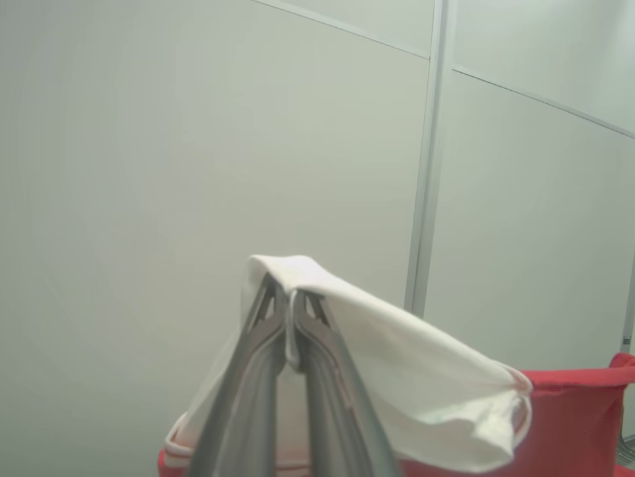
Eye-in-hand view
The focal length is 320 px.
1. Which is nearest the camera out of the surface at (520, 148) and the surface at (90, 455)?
surface at (90, 455)
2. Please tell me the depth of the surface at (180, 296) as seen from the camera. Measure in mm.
649
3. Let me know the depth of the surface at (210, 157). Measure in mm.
672
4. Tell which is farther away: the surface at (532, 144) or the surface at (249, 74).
surface at (532, 144)
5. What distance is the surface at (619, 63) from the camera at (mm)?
1002
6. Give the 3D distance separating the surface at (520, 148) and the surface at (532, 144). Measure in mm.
30
